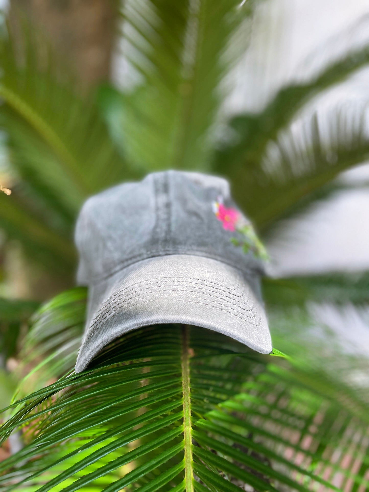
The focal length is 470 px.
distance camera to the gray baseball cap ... 42 cm
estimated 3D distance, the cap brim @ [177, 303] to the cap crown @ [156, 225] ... 9 cm
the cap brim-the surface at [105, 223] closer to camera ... the cap brim
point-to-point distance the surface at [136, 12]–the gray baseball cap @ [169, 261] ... 39 cm
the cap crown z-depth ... 43 cm
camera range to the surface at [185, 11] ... 61 cm
